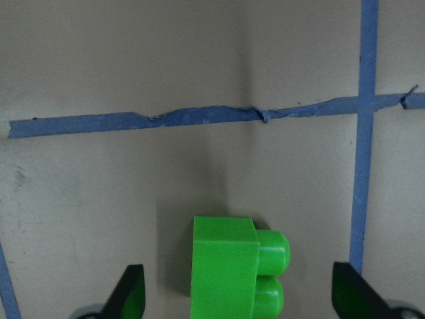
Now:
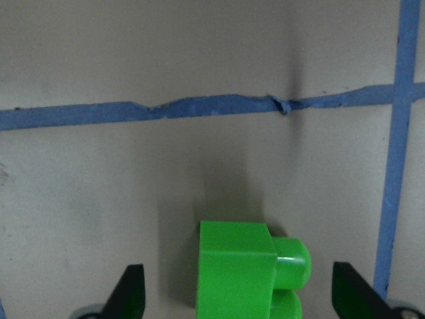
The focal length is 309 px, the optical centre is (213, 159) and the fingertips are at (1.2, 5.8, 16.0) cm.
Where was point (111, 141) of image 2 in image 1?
[116, 147]
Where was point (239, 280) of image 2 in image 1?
[228, 268]
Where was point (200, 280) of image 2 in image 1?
[194, 268]
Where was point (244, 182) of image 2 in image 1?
[232, 182]
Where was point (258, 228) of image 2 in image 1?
[244, 222]
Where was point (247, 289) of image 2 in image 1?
[235, 275]
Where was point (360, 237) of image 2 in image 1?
[335, 230]
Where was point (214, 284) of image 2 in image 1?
[207, 271]
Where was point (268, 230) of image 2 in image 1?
[253, 224]
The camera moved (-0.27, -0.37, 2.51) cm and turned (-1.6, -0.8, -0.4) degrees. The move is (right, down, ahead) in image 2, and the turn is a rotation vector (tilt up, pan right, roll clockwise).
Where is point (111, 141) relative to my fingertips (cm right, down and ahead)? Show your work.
In image 1: (116, 147)
Lens distortion: small, but the parallax is too slight for a reliable depth
Estimated depth ≈ 16.1 cm
Right of the camera = (x − centre x) × depth ÷ focal length = (111 − 213) × 16.1 ÷ 309 = -5.3 cm
Down from the camera = (y − centre y) × depth ÷ focal length = (141 − 159) × 16.1 ÷ 309 = -0.9 cm
From the fingertips = (right, down, depth) − fingertips = (-5.3, -0.9, 16.1) − (1.2, 5.8, 16.0) = (-6.5, -6.7, 0.1) cm
If I closed now, would that point be between the fingertips? no
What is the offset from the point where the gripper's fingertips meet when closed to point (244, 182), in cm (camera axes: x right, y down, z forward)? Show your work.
In image 1: (232, 182)
Lens distortion: small
Corrected for the turn = (232, 182) rotated by (1.6, 0.8, 0.4) degrees = (236, 174)
Parallax in x = 236 − 244 = -8 px, too small to triangulate
Estimated depth ≈ 17.1 cm
Right of the camera = (x − centre x) × depth ÷ focal length = (244 − 213) × 17.1 ÷ 309 = 1.7 cm
Down from the camera = (y − centre y) × depth ÷ focal length = (182 − 159) × 17.1 ÷ 309 = 1.3 cm
From the fingertips = (right, down, depth) − fingertips = (1.7, 1.3, 17.1) − (1.2, 5.8, 16.0) = (0.5, -4.5, 1.1) cm
If I closed now, would that point be between the fingertips? no
